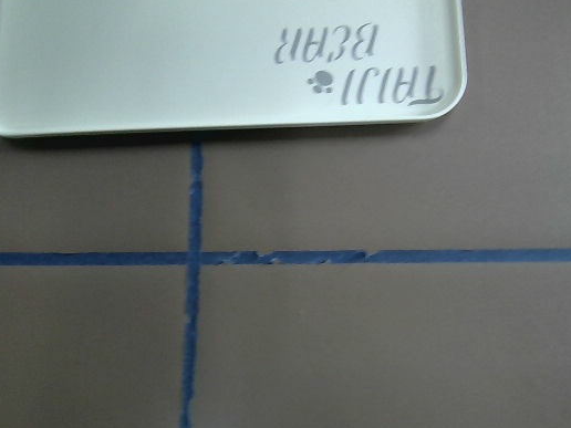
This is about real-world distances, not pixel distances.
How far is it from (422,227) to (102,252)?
24.2cm

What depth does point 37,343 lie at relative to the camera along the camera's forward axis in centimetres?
38.2

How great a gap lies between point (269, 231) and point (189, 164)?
0.081 meters

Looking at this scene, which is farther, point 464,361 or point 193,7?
point 193,7

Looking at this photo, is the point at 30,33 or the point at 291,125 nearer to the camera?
the point at 291,125

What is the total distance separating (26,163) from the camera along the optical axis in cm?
40.7

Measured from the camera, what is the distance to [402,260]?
0.379m

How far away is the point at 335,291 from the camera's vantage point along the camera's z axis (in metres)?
0.377

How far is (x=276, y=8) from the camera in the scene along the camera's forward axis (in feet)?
1.371

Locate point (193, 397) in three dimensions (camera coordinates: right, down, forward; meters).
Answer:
(-0.066, 0.132, 0.369)

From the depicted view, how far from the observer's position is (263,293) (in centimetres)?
38.0

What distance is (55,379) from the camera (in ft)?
1.236

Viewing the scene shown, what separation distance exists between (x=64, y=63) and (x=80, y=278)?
0.171 meters

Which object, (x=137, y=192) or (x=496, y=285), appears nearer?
(x=496, y=285)

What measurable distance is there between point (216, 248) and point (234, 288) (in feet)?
0.108

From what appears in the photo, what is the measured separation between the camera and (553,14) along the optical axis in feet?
1.335

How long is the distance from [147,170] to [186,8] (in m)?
0.137

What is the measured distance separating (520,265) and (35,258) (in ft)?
1.192

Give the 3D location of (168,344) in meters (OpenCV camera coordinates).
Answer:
(-0.085, 0.096, 0.377)

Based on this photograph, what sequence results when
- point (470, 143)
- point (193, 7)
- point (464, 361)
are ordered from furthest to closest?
point (193, 7), point (470, 143), point (464, 361)

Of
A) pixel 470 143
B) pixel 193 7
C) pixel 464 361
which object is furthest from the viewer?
pixel 193 7

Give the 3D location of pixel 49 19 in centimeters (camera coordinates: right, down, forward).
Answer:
(-19.0, -15.7, 42.5)

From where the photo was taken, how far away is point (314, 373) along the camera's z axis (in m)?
0.368
